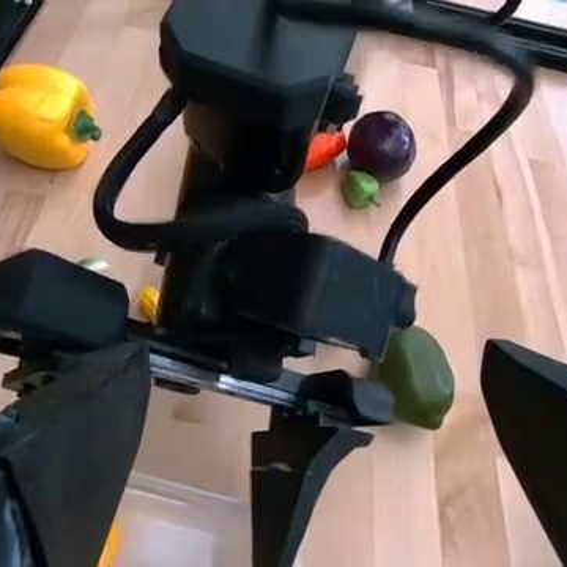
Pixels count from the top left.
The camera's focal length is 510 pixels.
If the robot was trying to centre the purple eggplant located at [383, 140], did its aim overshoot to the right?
No.
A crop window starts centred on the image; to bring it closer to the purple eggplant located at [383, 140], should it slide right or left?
Right.
